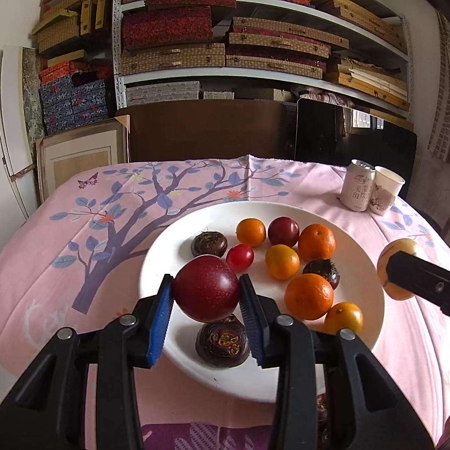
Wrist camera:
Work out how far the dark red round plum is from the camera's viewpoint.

roughly 103mm

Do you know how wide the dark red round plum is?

roughly 35mm

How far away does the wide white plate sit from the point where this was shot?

roughly 122mm

